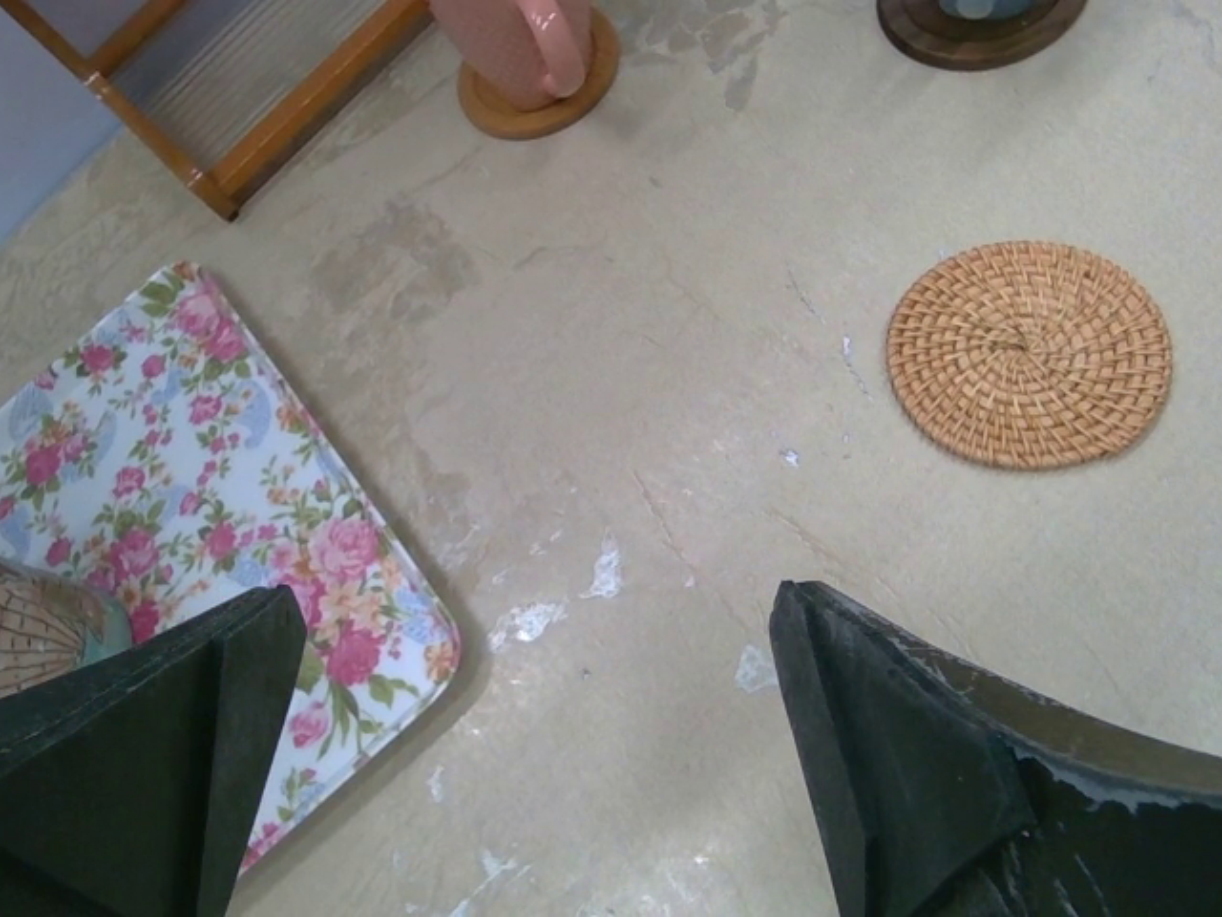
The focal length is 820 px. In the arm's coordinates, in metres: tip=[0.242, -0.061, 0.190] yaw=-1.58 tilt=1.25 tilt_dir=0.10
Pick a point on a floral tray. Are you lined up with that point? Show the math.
Floral tray: pixel (149, 478)
Going straight down, the gripper lands at: (701, 713)
Error right in the image: about -0.272 m
Error up in the image: about 0.120 m
Image right, in the arm's axes = (cos(yaw), sin(yaw)) = (cos(-1.58), sin(-1.58)) = (-0.009, -1.000)
Image up, in the arm's axes = (-sin(yaw), cos(yaw)) = (1.000, -0.009)
Move = error right * image right + error up * image up = -0.272 * (-0.009, -1.000) + 0.120 * (1.000, -0.009) = (0.122, 0.271) m
Target = tip + move = (0.242, -0.061) + (0.122, 0.271) = (0.364, 0.210) m
Distance to move = sqrt(0.122^2 + 0.271^2) = 0.297 m
Lined up (within 0.02 m)? 0.297 >= 0.02, so no
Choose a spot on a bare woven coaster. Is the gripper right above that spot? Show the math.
Bare woven coaster: pixel (1026, 325)
Going straight down, the gripper lands at: (701, 713)
Error right in the image: about 0.135 m
Error up in the image: about 0.138 m
Image right, in the arm's axes = (cos(yaw), sin(yaw)) = (cos(-1.58), sin(-1.58)) = (-0.009, -1.000)
Image up, in the arm's axes = (-sin(yaw), cos(yaw)) = (1.000, -0.009)
Move = error right * image right + error up * image up = 0.135 * (-0.009, -1.000) + 0.138 * (1.000, -0.009) = (0.137, -0.136) m
Target = tip + move = (0.242, -0.061) + (0.137, -0.136) = (0.379, -0.197) m
Distance to move = sqrt(0.137^2 + (-0.136)^2) = 0.193 m
Lined up (within 0.02 m)? 0.193 >= 0.02, so no
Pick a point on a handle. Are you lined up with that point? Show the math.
Handle: pixel (566, 56)
Going straight down, the gripper lands at: (701, 713)
Error right in the image: about -0.029 m
Error up in the image: about 0.256 m
Image right, in the arm's axes = (cos(yaw), sin(yaw)) = (cos(-1.58), sin(-1.58)) = (-0.009, -1.000)
Image up, in the arm's axes = (-sin(yaw), cos(yaw)) = (1.000, -0.009)
Move = error right * image right + error up * image up = -0.029 * (-0.009, -1.000) + 0.256 * (1.000, -0.009) = (0.256, 0.027) m
Target = tip + move = (0.242, -0.061) + (0.256, 0.027) = (0.498, -0.034) m
Distance to move = sqrt(0.256^2 + 0.027^2) = 0.257 m
Lined up (within 0.02 m)? 0.257 >= 0.02, so no
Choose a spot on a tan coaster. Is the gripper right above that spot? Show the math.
Tan coaster: pixel (499, 119)
Going straight down, the gripper lands at: (701, 713)
Error right in the image: about -0.087 m
Error up in the image: about 0.298 m
Image right, in the arm's axes = (cos(yaw), sin(yaw)) = (cos(-1.58), sin(-1.58)) = (-0.009, -1.000)
Image up, in the arm's axes = (-sin(yaw), cos(yaw)) = (1.000, -0.009)
Move = error right * image right + error up * image up = -0.087 * (-0.009, -1.000) + 0.298 * (1.000, -0.009) = (0.299, 0.084) m
Target = tip + move = (0.242, -0.061) + (0.299, 0.084) = (0.541, 0.023) m
Distance to move = sqrt(0.299^2 + 0.084^2) = 0.311 m
Lined up (within 0.02 m)? 0.311 >= 0.02, so no
